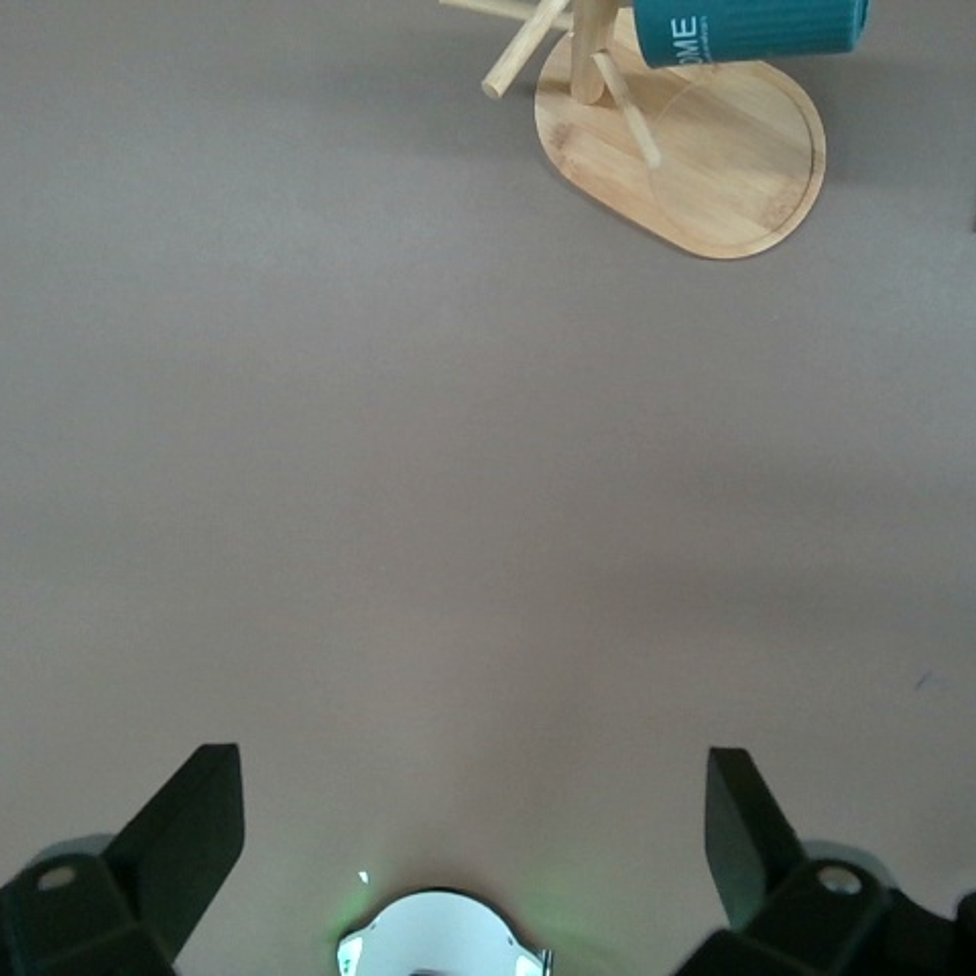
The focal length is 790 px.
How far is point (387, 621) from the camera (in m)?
0.667
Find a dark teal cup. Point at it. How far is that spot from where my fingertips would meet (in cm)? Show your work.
Where the fingertips would meet: at (473, 794), depth ~ 16.4 cm
Dark teal cup: at (682, 31), depth ~ 36.5 cm
Forward = object depth - fingertip depth = 36.5 - 16.4 = 20.1 cm
Right of the fingertips ~ 8.5 cm
Down from the fingertips ~ -27.9 cm
Total distance = sqrt(forward**2 + right**2 + down**2) = sqrt(20.1**2 + 8.5**2 + (-27.9)**2) = 35.4 cm
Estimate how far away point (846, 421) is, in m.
0.618
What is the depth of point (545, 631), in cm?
66.4
